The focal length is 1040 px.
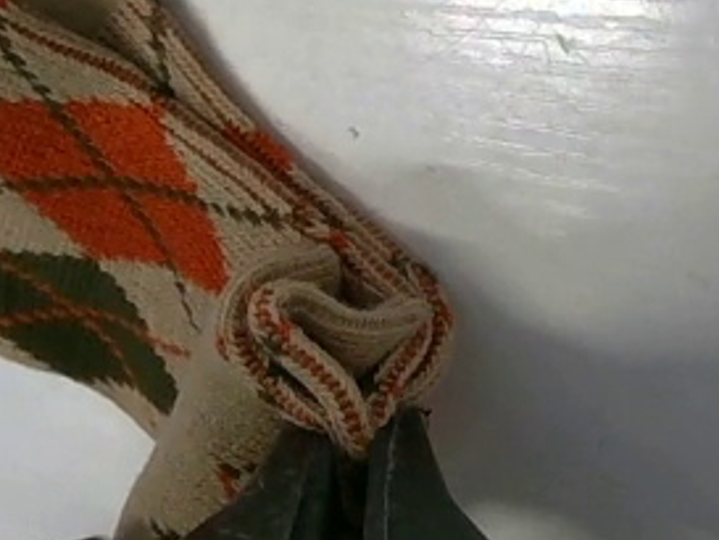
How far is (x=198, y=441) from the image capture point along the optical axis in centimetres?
15.1

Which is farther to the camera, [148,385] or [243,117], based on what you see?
[148,385]

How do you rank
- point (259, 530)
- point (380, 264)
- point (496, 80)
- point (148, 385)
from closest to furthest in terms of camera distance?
1. point (259, 530)
2. point (496, 80)
3. point (380, 264)
4. point (148, 385)

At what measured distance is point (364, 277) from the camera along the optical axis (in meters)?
0.141

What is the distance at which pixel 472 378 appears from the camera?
14.8cm

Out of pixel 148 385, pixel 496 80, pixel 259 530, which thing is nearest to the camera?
pixel 259 530

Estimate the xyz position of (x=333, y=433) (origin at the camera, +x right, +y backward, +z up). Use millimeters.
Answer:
(-3, -130, -21)

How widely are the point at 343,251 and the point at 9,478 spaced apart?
17.4cm

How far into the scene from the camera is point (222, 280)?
158 millimetres

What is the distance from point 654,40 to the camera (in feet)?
0.350

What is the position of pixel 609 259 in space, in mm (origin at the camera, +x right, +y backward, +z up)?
(30, -124, 1)

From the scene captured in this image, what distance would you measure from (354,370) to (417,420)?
0.44 inches

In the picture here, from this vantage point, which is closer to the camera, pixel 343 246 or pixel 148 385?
pixel 343 246

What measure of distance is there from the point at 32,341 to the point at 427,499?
113mm

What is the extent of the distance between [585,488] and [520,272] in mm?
35

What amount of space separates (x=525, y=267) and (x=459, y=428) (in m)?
0.034

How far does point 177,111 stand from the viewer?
5.88 inches

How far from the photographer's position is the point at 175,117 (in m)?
0.149

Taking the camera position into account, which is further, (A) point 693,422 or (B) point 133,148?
(B) point 133,148

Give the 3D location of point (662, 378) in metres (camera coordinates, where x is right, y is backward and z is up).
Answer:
(0.038, -0.128, -0.014)

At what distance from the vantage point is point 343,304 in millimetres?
137

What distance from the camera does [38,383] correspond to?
237 mm

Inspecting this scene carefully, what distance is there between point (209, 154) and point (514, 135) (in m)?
0.047
